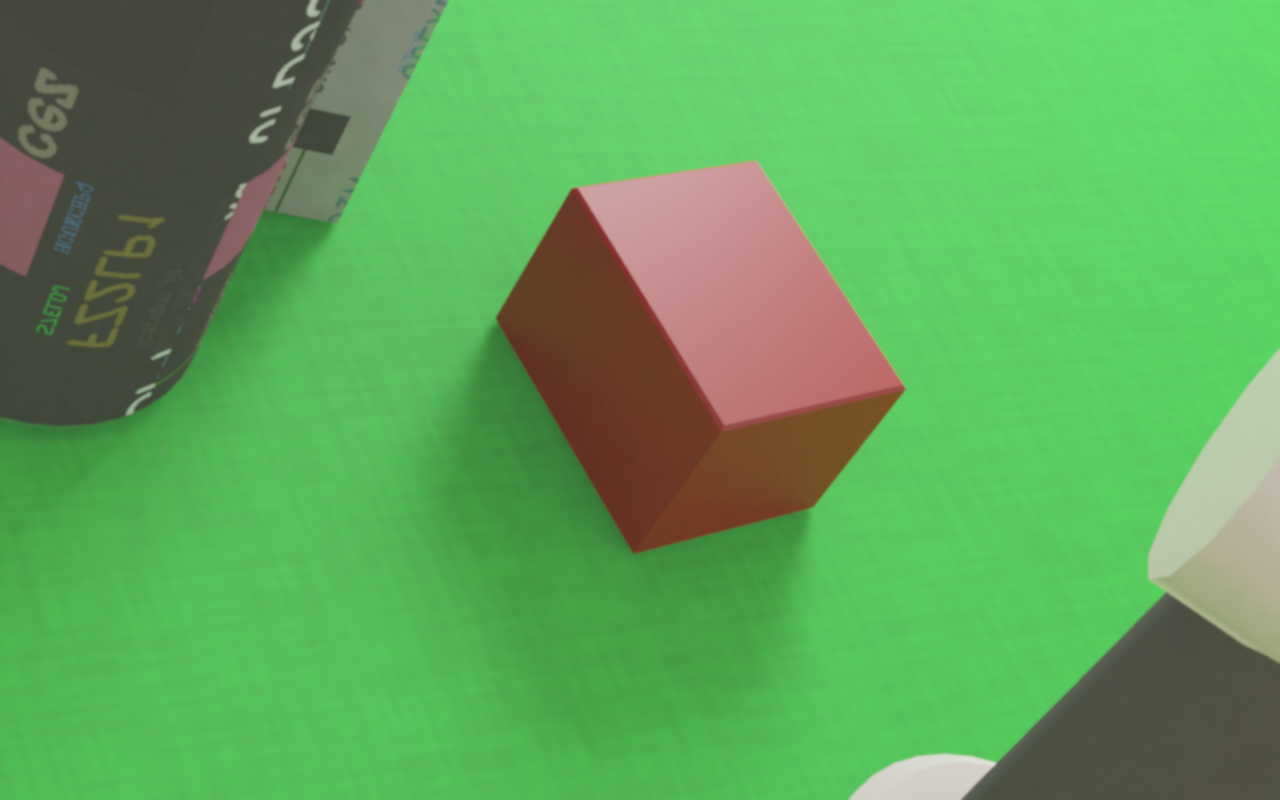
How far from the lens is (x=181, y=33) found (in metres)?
0.406

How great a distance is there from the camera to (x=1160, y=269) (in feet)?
2.153

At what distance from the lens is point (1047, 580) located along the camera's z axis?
570mm

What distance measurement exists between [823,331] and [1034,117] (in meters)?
0.174

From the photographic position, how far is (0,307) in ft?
1.492

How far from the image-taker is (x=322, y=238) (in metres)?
0.544

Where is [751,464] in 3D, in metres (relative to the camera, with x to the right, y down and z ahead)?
(0.022, 0.013, 0.516)

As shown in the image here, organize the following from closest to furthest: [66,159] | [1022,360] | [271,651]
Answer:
1. [66,159]
2. [271,651]
3. [1022,360]

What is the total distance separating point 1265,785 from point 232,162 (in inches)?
7.63

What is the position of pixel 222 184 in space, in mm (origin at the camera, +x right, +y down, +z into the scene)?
(-70, -36, 440)

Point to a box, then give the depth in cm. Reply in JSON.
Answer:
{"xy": [695, 352], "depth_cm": 50.4}

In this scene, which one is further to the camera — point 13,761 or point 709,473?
point 709,473

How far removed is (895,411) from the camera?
584 mm

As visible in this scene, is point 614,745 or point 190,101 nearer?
point 190,101

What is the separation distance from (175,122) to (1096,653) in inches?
9.61

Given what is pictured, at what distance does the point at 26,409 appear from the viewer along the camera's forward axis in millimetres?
474

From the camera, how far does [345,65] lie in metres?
0.511

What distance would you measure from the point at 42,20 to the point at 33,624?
0.110 metres
